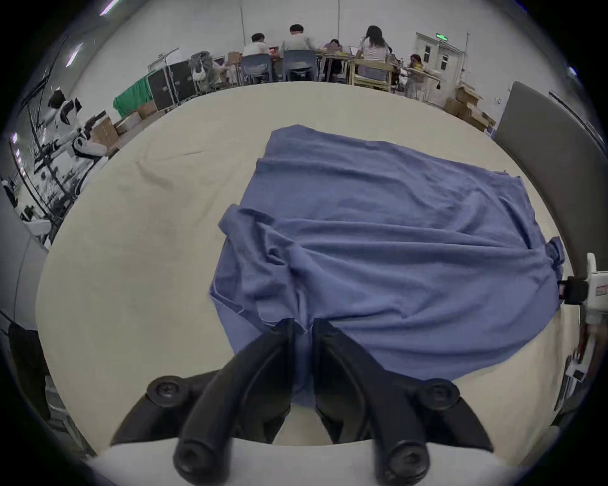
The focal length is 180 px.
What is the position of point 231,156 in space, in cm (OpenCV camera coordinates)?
(-11.8, -14.4, 25.8)

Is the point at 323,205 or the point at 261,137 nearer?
the point at 323,205

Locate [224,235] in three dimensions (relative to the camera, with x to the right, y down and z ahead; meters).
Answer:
(-0.084, -0.009, 0.176)

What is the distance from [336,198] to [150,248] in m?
0.239

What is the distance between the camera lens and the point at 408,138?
12.10 inches

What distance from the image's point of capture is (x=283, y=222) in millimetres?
192

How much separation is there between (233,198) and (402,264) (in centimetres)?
20.6

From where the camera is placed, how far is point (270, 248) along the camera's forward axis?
0.588 feet

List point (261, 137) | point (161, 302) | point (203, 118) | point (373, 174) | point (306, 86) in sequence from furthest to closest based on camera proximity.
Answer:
point (306, 86), point (203, 118), point (261, 137), point (373, 174), point (161, 302)

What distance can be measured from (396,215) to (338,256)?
0.306 feet

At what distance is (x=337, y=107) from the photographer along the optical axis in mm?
405

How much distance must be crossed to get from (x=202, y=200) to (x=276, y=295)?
15.4 cm

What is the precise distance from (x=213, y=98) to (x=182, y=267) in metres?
0.976

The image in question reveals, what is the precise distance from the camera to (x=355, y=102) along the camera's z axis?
0.455 metres

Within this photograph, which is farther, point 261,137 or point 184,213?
point 261,137

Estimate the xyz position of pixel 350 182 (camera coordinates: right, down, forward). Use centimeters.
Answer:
(6.3, -8.4, 22.9)

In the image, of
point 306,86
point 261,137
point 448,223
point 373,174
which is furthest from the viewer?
point 306,86

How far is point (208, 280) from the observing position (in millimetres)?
150

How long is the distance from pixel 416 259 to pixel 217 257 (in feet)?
0.675

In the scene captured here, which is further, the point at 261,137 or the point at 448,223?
the point at 261,137

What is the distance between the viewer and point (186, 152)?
28.9cm

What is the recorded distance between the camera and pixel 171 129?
41.9 cm

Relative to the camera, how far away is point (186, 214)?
0.632ft
